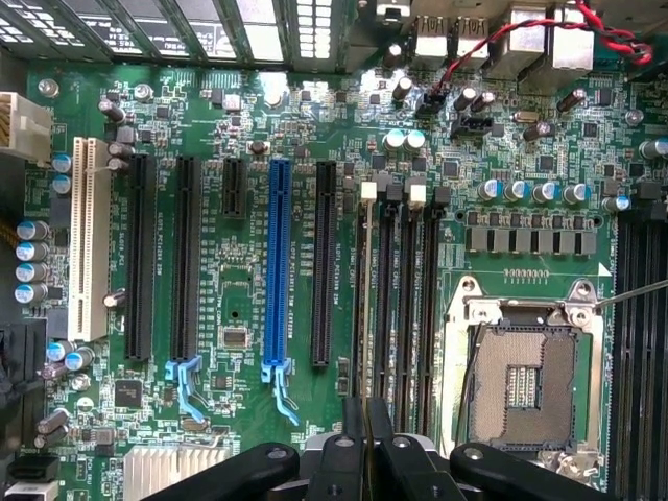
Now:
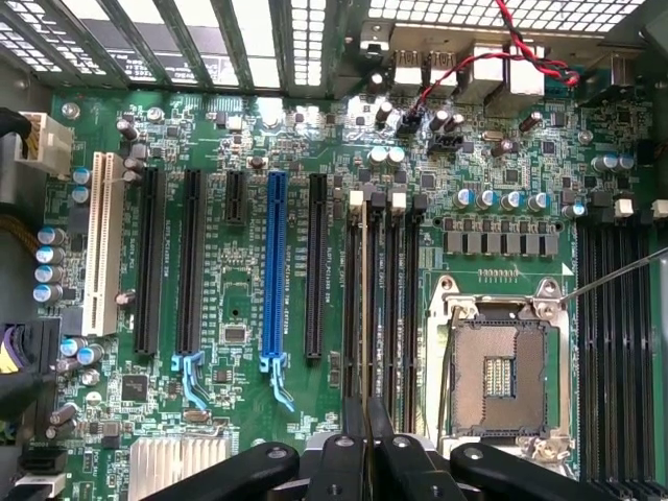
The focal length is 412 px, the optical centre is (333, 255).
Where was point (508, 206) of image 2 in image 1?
[541, 198]
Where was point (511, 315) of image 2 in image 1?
[539, 320]
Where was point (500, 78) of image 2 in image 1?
[540, 49]
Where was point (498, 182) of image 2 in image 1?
[530, 170]
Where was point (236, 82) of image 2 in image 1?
[233, 55]
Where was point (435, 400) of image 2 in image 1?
[452, 411]
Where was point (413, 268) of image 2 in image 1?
[432, 267]
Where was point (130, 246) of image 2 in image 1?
[120, 241]
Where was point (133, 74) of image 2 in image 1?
[117, 45]
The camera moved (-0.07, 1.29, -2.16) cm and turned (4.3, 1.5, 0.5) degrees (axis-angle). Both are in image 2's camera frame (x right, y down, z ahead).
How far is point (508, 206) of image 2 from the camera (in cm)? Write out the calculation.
In image 1: (541, 198)
Lens distortion: small
Corrected for the turn = (541, 198) rotated by (-4.3, -1.5, -0.5) degrees = (526, 228)
Parallax in y = 228 - 206 = 22 px
Pixels from centre = 228 - 255 = -27 px
Depth = (focal length · move down - pixels from centre · move ahead) / parallax = (412 · 1.29 - (-27) · (-2.16)) / 22 = (531.48 - 58.32) / 22 = 473.16 / 22 = 21.5 cm
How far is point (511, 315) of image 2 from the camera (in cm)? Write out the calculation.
In image 1: (539, 320)
Lens distortion: small
Corrected for the turn = (539, 320) rotated by (-4.3, -1.5, -0.5) degrees = (529, 349)
Parallax in y = 349 - 315 = 34 px
Pixels from centre = 349 - 255 = 94 px
Depth = (focal length · move down - pixels from centre · move ahead) / parallax = (412 · 1.29 - 94 · (-2.16)) / 34 = (531.48 - (-203.04)) / 34 = 734.52 / 34 = 21.6 cm
